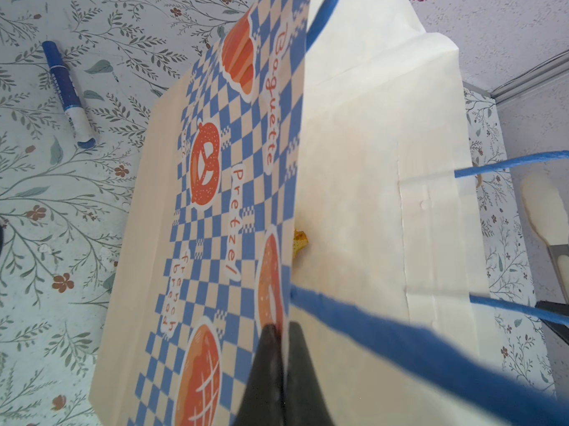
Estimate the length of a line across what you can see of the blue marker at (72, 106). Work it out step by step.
Real size ≈ 13.5 cm
Edges: (46, 41), (89, 148)
Apparent size = √((89 - 46)² + (148 - 41)²) = 115 px
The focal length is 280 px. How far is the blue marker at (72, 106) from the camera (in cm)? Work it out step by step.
Distance from the camera = focal length · real size / apparent size = 280 · 13.5 / 115 = 32.9 cm
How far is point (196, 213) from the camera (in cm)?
16.9
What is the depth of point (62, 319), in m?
0.287
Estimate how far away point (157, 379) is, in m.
0.161
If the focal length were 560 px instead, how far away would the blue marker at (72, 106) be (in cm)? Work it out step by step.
Distance from the camera = focal length · real size / apparent size = 560 · 13.5 / 115 = 65.7 cm
